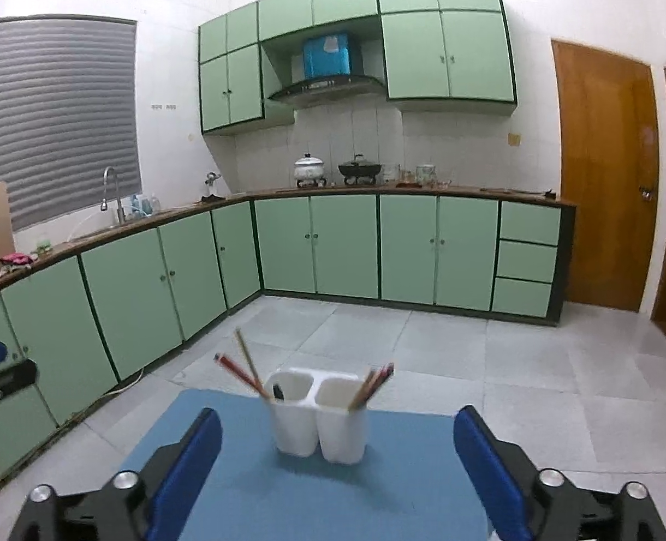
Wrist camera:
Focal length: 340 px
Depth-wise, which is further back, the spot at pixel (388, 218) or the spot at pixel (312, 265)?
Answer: The spot at pixel (312, 265) is the more distant one.
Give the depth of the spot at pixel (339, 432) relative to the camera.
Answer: Depth: 0.41 meters.
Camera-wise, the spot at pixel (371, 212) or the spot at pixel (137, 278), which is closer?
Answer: the spot at pixel (137, 278)
